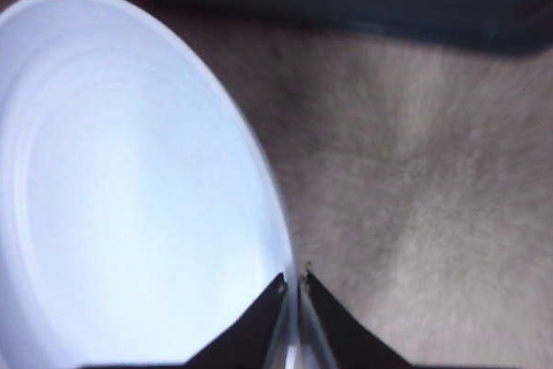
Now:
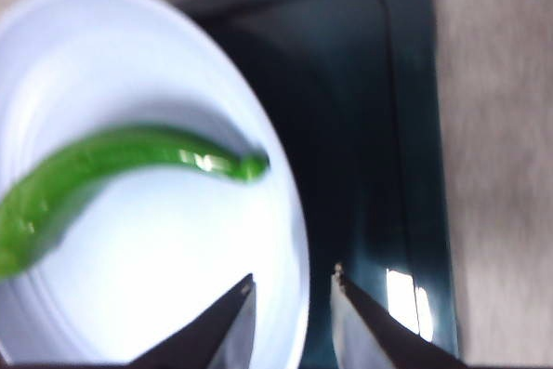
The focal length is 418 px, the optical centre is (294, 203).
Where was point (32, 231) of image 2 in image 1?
out of view
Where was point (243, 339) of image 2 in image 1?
on the gripper
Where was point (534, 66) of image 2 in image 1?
out of view
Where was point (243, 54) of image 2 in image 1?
out of view
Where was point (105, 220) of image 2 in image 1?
out of view
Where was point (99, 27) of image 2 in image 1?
out of view
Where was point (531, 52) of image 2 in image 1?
out of view
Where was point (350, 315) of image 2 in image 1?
on the gripper
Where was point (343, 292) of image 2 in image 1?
on the gripper
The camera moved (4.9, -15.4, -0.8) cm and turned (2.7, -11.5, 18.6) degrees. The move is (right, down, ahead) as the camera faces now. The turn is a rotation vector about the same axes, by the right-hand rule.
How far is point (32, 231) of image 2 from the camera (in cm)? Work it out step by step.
Match in image 1: out of view, so can't triangulate
Estimated depth ≈ 18.6 cm
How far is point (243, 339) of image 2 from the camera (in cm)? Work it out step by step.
Match in image 1: it moves with the camera, so can't triangulate
Estimated depth ≈ 10.7 cm
